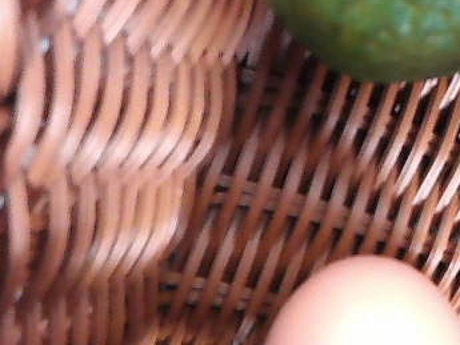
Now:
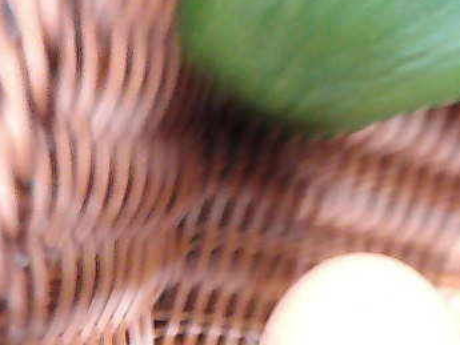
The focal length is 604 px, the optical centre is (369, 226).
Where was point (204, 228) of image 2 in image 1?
[231, 178]
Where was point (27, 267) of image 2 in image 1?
[2, 211]
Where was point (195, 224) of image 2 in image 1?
[220, 172]
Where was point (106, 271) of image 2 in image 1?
[108, 220]
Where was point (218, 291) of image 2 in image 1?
[240, 256]
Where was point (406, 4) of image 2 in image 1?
out of view
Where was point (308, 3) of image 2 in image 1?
out of view
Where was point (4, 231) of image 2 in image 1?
out of view
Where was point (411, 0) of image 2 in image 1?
out of view
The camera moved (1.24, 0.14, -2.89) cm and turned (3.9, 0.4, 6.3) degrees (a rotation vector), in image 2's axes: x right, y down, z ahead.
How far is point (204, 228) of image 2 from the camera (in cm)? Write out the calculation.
Match in image 1: (231, 178)
Lens distortion: small
Corrected for the turn = (231, 178) rotated by (-3.9, -0.4, -6.3) degrees = (225, 235)
Disparity in x = 225 - 204 = 21 px
Pixels from centre = 225 - 369 = -144 px
Depth = (focal length · move right - pixels from centre · move ahead) / disparity = (604 · 1.24 - (-144) · (-2.89)) / 21 = (748.96 - 416.16) / 21 = 332.8 / 21 = 15.8 cm
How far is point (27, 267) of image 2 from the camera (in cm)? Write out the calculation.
Match in image 1: (2, 211)
Lens distortion: small
Corrected for the turn = (2, 211) rotated by (-3.9, -0.4, -6.3) degrees = (-2, 293)
Disparity in x = -2 - 27 = -29 px
Pixels from centre = -2 - 369 = -371 px
Depth = (focal length · move right - pixels from centre · move ahead) / disparity = (604 · 1.24 - (-371) · (-2.89)) / (-29) = (748.96 - 1072.19) / (-29) = -323.23 / (-29) = 11.1 cm
